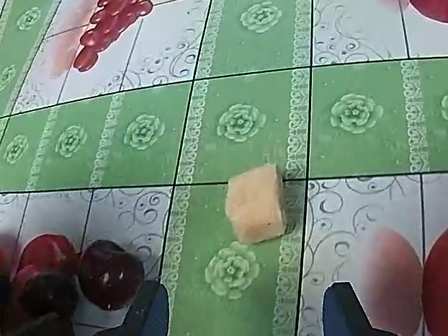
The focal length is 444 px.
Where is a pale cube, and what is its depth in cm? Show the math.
Position in the image: (256, 203)
Edges: (250, 169), (259, 242)
Size in pixels = √((259 − 250)² + (242 − 169)²) = 74 px
True size ≈ 2.7 cm
Depth = focal length × true size ÷ size in pixels = 444 × 2.7 ÷ 74 = 16.2 cm
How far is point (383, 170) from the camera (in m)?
0.173
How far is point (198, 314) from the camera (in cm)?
17.2
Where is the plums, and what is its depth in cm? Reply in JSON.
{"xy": [111, 274], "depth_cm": 16.7}
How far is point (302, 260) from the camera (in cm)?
16.8
